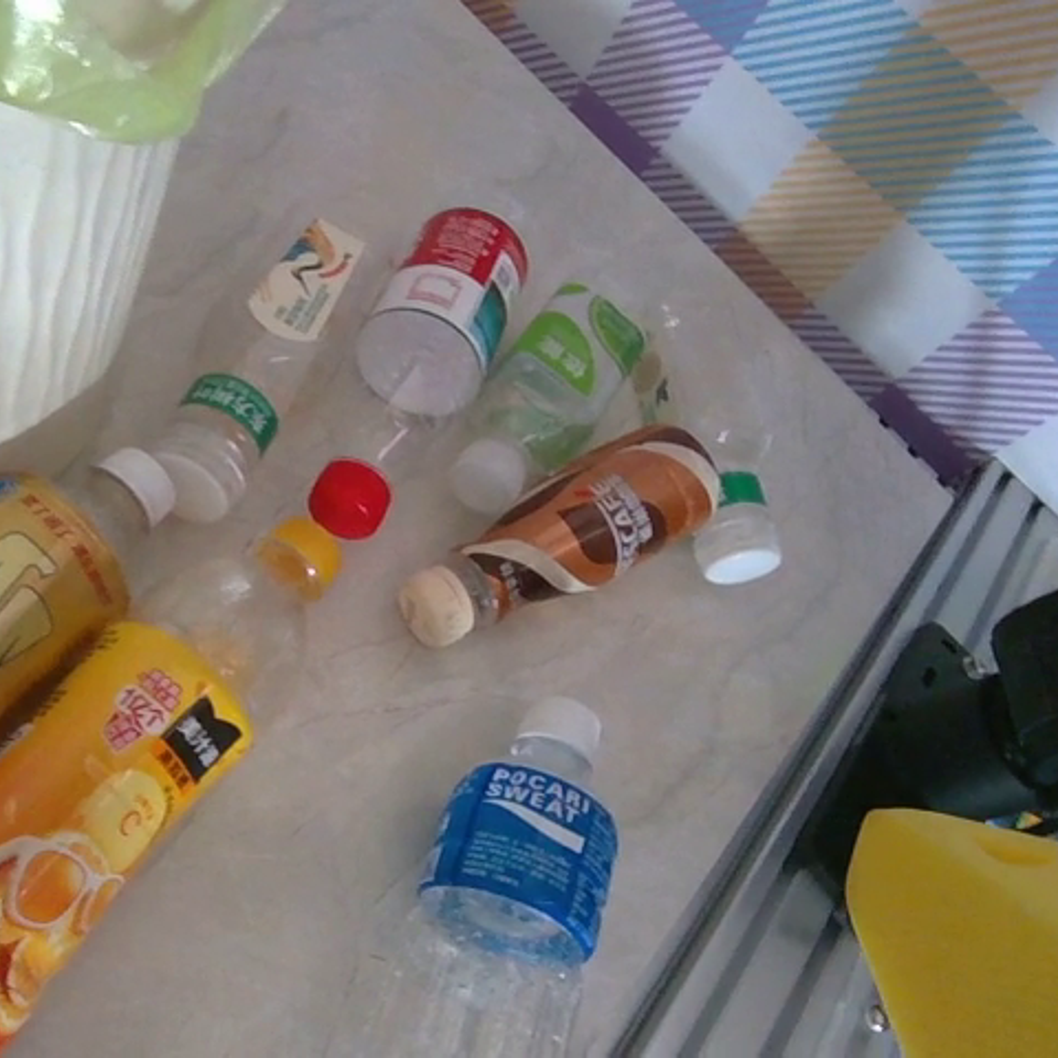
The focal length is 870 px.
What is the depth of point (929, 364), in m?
0.647
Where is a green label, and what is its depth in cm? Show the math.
Position in the image: (228, 395)
Opposite edges: (195, 381), (276, 431)
Span in the image = sqrt((276 - 195)**2 + (431 - 381)**2) = 95 px
Real span ~ 3.7 cm
Depth = focal length * real span / span in the image = 870 * 3.7 / 95 = 33.9 cm
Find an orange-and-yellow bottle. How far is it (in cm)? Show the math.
Position in the image: (144, 726)
Opposite edges: (38, 714), (173, 825)
Span in the image = sqrt((173 - 38)**2 + (825 - 714)**2) = 175 px
Real span ~ 5.2 cm
Depth = focal length * real span / span in the image = 870 * 5.2 / 175 = 25.9 cm
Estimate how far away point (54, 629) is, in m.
0.266
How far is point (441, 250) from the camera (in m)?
0.418
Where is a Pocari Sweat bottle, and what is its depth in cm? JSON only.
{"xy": [477, 979], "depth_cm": 31.5}
